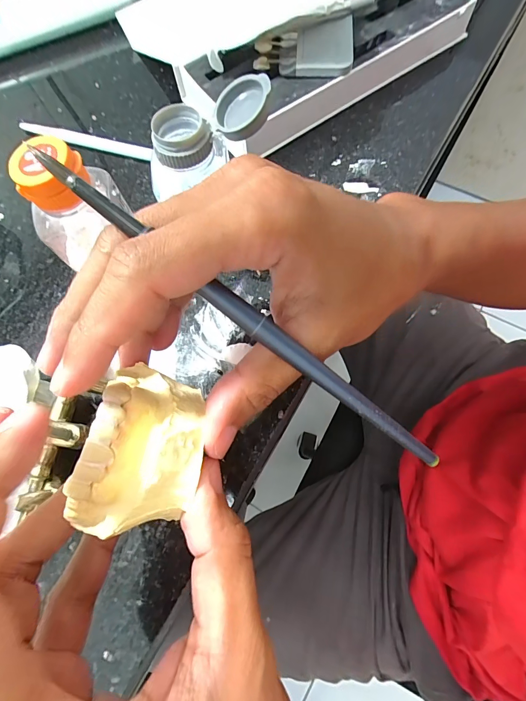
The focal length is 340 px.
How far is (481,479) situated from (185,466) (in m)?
0.298

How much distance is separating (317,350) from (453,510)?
10.75 inches

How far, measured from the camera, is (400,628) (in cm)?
33.7

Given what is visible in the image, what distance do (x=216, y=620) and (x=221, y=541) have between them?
20 millimetres

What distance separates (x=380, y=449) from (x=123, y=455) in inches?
15.48

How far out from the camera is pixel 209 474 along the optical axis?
114mm

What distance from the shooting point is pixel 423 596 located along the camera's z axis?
0.321 m

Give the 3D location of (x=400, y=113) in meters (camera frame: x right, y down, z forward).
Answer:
(0.099, -0.172, 0.246)

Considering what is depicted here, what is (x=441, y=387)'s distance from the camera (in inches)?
16.69

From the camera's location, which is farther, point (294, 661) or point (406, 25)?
point (294, 661)

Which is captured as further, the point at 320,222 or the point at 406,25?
the point at 406,25

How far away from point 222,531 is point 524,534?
0.266m

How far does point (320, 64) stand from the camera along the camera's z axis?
8.64 inches

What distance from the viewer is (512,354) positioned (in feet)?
1.302

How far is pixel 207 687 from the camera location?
0.088 m

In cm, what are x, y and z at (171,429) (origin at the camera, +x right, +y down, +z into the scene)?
(-3.0, 2.5, 10.9)

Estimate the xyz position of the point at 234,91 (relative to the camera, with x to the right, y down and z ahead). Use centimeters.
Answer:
(-1.4, -12.5, 16.3)

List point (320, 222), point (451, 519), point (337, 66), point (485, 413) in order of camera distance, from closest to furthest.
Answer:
point (320, 222)
point (337, 66)
point (451, 519)
point (485, 413)

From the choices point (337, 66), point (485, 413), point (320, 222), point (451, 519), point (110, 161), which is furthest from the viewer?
point (485, 413)

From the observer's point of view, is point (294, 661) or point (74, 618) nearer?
point (74, 618)

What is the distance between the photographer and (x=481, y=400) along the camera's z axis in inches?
14.21

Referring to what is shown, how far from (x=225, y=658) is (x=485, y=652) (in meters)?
0.330

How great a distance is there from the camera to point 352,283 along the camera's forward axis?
118 millimetres
